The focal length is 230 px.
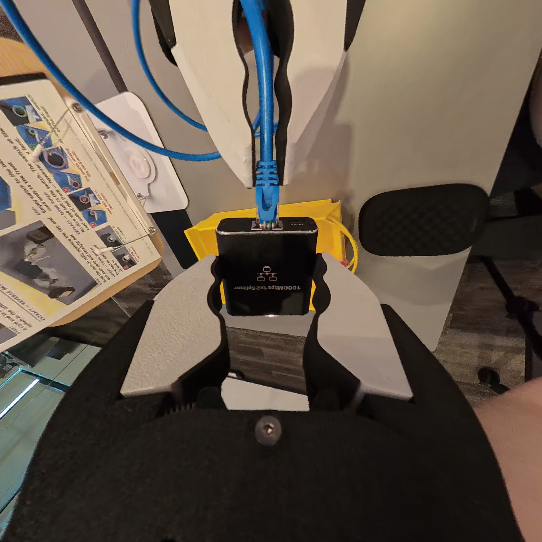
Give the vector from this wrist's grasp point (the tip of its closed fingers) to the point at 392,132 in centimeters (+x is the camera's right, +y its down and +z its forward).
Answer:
(18.0, -19.5, 19.2)

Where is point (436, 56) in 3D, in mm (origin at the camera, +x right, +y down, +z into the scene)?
(201, -260, 276)

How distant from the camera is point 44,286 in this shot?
0.341m

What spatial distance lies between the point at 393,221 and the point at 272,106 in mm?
369

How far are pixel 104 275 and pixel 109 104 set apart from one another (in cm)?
33.0

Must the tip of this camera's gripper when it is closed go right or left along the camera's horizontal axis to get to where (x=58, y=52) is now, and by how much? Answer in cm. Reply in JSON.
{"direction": "left", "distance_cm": 37.9}

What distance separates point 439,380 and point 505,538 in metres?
0.030

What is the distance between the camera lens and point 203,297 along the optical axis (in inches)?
3.62

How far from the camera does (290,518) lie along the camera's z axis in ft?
0.126

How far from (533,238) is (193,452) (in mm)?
688

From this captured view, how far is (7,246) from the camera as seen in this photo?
304 mm

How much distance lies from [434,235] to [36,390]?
5885 millimetres

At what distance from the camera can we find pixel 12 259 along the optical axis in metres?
0.311

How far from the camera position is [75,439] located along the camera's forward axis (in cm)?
5.0

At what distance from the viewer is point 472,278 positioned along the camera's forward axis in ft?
3.947

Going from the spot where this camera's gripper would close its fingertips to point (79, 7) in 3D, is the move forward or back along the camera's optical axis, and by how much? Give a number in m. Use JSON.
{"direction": "forward", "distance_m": 0.211}

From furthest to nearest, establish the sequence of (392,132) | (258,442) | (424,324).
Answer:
(424,324), (392,132), (258,442)

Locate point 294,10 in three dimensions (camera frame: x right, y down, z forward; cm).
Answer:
(0.9, -9.5, 8.3)

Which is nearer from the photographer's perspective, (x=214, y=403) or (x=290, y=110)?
(x=214, y=403)

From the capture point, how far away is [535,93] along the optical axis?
1.065ft

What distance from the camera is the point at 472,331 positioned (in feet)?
4.640

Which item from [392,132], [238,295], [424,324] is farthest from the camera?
[424,324]

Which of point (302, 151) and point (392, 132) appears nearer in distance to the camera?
point (302, 151)

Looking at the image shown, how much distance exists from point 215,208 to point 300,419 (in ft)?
1.703

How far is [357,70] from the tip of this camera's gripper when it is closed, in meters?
0.327

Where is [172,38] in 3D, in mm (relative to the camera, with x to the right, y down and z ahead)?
(-35, -82, 80)

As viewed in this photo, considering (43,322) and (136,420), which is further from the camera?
(43,322)
